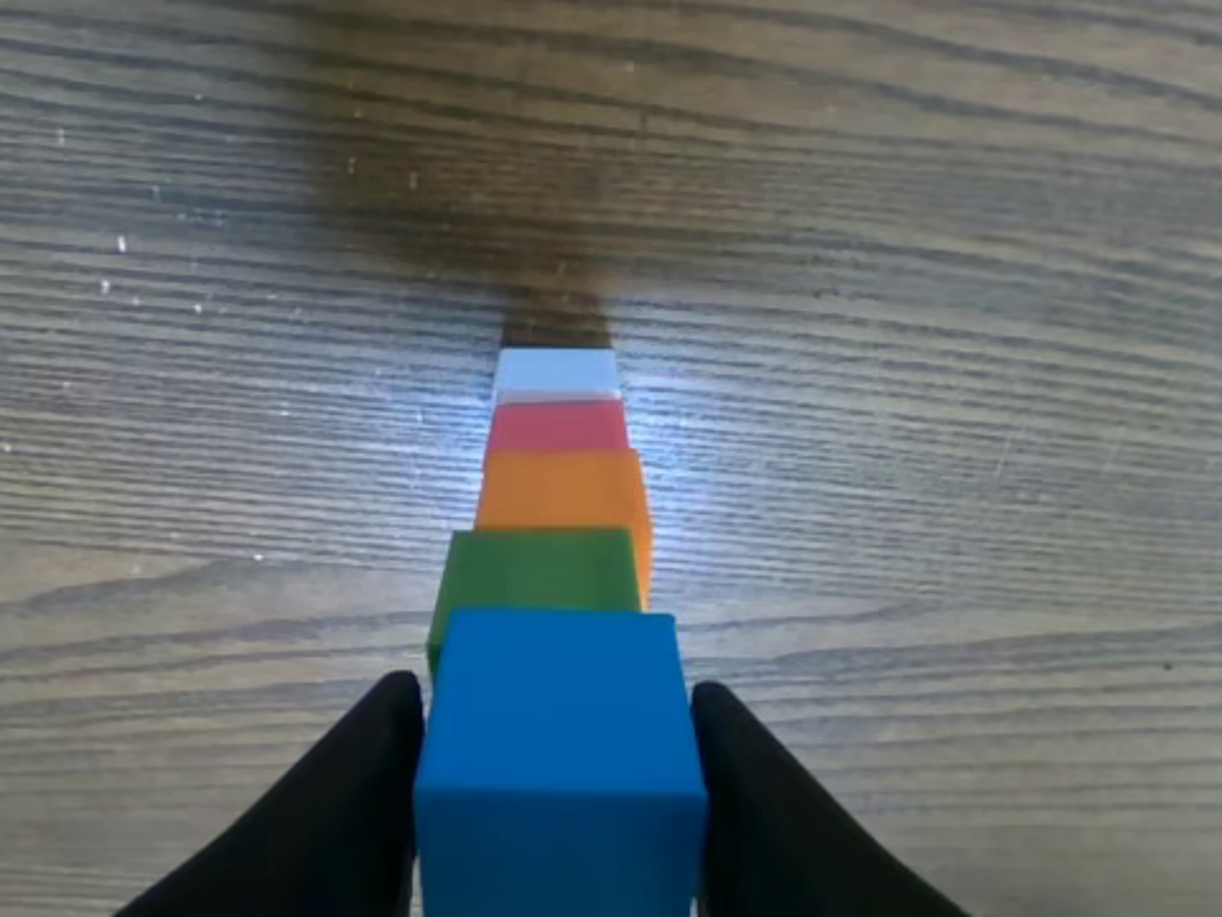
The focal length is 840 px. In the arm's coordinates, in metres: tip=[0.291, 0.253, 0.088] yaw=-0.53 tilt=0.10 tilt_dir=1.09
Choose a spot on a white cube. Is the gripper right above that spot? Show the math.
White cube: at (553, 373)
Spot straight below the gripper: (551, 723)
Error right in the picture: about -0.001 m
Error up in the picture: about 0.017 m
Picture right, in the arm's axes = (cos(yaw), sin(yaw)) = (cos(-0.53), sin(-0.53)) = (0.863, -0.506)
Picture up, in the arm's axes = (-sin(yaw), cos(yaw)) = (0.506, 0.863)
Move = error right * picture right + error up * picture up = -0.001 * (0.863, -0.506) + 0.017 * (0.506, 0.863) = (0.008, 0.015) m
Target = tip + move = (0.291, 0.253) + (0.008, 0.015) = (0.299, 0.268) m
Length of the move = sqrt(0.008^2 + 0.015^2) = 0.017 m
Lined up (within 0.02 m)? 0.017 < 0.02, so yes
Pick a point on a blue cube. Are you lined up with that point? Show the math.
Blue cube: at (558, 755)
Spot straight below the gripper: (551, 723)
Error right in the picture: about 0.002 m
Error up in the picture: about 0.009 m, ignoring height (the point only appears below the landing spot because of the viewpoint)
Picture right, in the arm's axes = (cos(yaw), sin(yaw)) = (cos(-0.53), sin(-0.53)) = (0.863, -0.506)
Picture up, in the arm's axes = (-sin(yaw), cos(yaw)) = (0.506, 0.863)
Move = error right * picture right + error up * picture up = 0.002 * (0.863, -0.506) + 0.009 * (0.506, 0.863) = (0.006, 0.007) m
Target = tip + move = (0.291, 0.253) + (0.006, 0.007) = (0.297, 0.260) m
Length of the move = sqrt(0.006^2 + 0.007^2) = 0.009 m
Lined up (within 0.02 m)? 0.009 < 0.02, so yes
